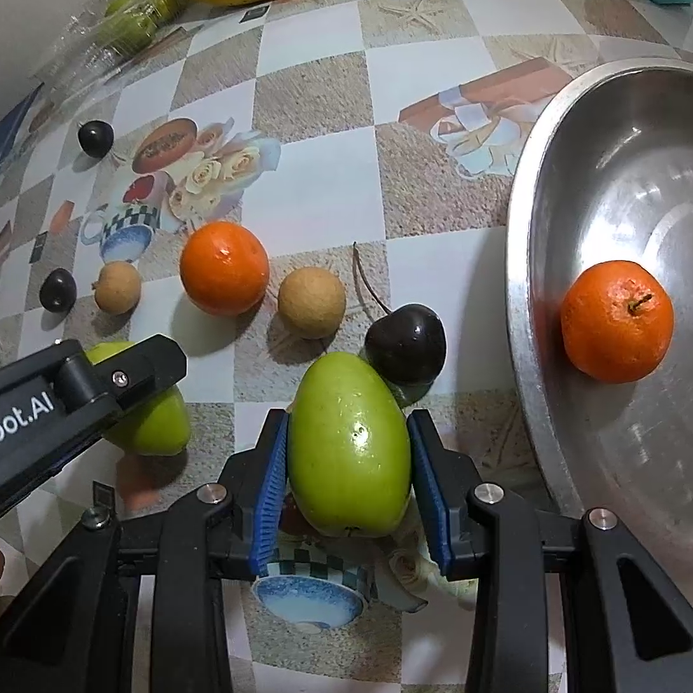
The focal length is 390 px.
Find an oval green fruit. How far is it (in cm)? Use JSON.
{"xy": [348, 450], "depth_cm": 9.6}
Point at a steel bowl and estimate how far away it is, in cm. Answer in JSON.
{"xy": [651, 163], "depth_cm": 12.5}
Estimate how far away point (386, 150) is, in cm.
16.1
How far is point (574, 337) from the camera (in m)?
0.10
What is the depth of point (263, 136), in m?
0.18
